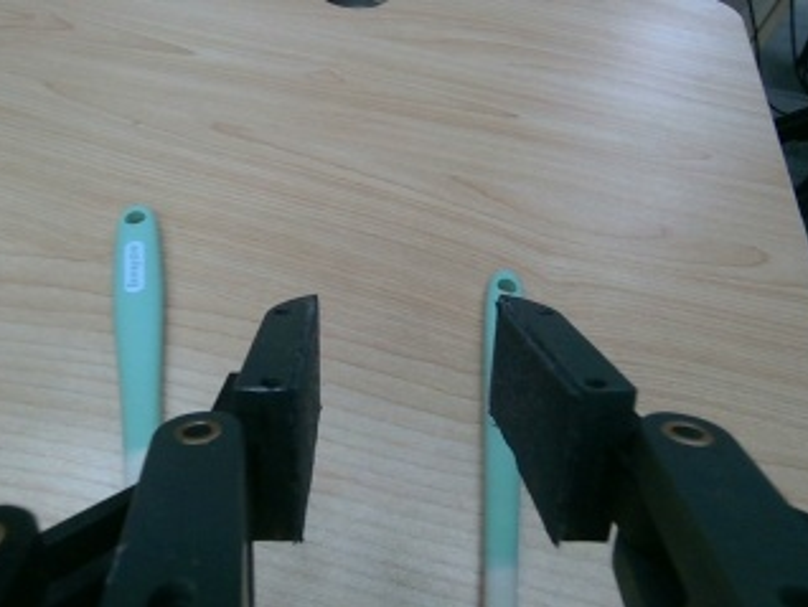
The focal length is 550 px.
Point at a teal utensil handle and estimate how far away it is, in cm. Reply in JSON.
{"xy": [138, 252], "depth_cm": 20.5}
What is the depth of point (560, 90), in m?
0.30
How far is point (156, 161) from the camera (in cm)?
24.7
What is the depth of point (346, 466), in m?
0.17
